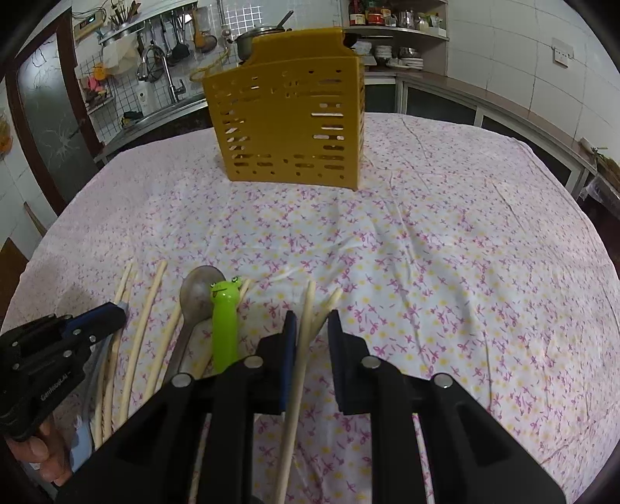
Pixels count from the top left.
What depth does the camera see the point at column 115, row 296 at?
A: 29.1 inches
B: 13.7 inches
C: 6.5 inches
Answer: C
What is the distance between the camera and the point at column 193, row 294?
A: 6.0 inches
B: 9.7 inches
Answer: A
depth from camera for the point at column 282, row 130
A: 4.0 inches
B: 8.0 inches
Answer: B
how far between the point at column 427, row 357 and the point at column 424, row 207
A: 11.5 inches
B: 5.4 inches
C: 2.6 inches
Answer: B
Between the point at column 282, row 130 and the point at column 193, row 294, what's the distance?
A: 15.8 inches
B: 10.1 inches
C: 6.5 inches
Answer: C
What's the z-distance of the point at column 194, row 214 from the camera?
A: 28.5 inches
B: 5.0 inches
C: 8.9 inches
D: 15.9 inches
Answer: C
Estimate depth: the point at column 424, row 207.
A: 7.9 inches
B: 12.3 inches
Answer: A
